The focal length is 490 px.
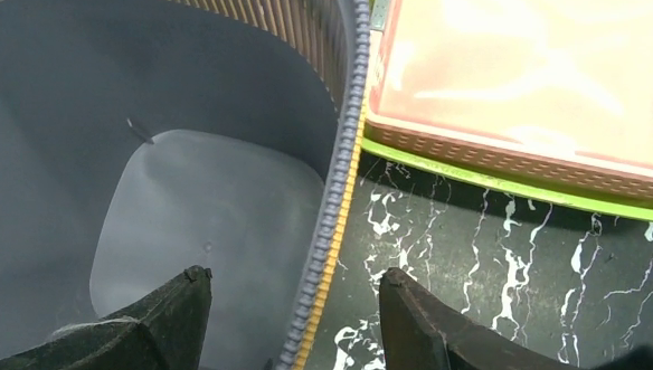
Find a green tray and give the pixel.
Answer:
(556, 188)

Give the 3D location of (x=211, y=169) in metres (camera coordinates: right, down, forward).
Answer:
(-0.101, -0.013, 0.425)

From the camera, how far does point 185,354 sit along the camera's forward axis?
0.388 feet

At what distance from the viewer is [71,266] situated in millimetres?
380

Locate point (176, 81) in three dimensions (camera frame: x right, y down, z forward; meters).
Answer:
(-0.109, -0.075, 0.354)

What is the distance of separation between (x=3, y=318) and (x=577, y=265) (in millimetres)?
467

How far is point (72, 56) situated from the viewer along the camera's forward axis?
12.31 inches

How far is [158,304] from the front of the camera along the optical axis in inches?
4.14

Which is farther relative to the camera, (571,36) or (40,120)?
(571,36)

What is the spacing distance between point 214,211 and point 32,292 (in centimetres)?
15.1

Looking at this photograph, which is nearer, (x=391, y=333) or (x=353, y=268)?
(x=391, y=333)

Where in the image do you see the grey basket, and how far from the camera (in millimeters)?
(10, 116), 306 millimeters

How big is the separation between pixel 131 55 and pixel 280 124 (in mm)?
112

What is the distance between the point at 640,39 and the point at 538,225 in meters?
0.18

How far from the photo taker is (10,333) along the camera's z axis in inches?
12.18

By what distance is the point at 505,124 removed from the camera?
43.2 cm

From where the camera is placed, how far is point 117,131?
390 mm

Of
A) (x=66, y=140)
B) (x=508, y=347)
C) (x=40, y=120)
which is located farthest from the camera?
(x=66, y=140)

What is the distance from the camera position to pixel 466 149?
0.37 m
